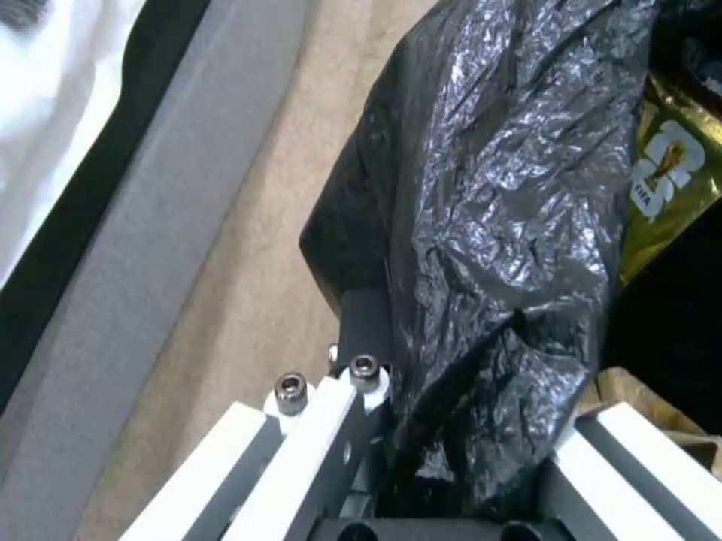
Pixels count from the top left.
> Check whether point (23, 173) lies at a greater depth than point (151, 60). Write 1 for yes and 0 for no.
0
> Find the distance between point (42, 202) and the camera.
Approximately 25.7 centimetres.
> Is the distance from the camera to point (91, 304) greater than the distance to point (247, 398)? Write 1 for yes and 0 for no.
0
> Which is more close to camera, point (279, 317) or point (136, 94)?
Point (136, 94), I think.
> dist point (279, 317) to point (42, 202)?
Around 29.4 centimetres, point to point.
